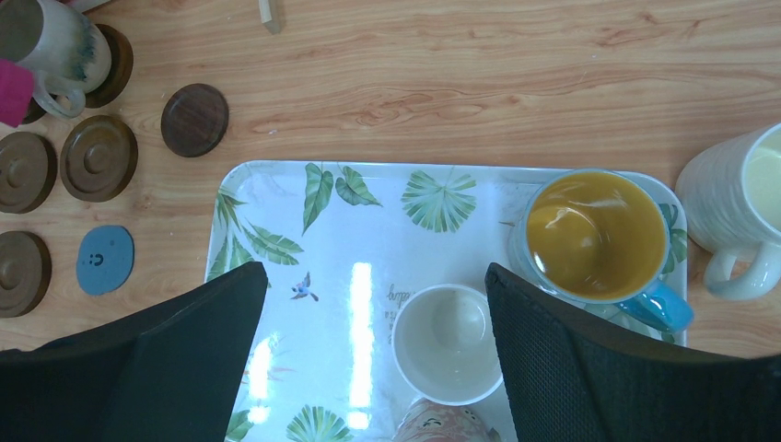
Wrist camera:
[request] Is the end effector positioned to the left of the dark coaster located at (193, 124)?
[reply] no
[request] Across the image, toward the tray located at (354, 239), which way does the dark coaster located at (193, 124) need to go? Left or right?
[reply] right
[request] From the tray located at (354, 239), which vertical direction in the image leads to the dark coaster located at (193, 124)? Say up or down.
[reply] up
